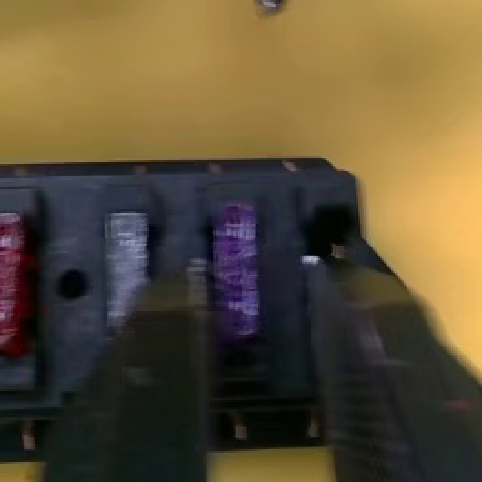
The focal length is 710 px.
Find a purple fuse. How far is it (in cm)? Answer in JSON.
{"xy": [237, 233], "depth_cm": 10.4}
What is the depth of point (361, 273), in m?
0.10
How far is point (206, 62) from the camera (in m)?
0.14
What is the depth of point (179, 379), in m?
0.07
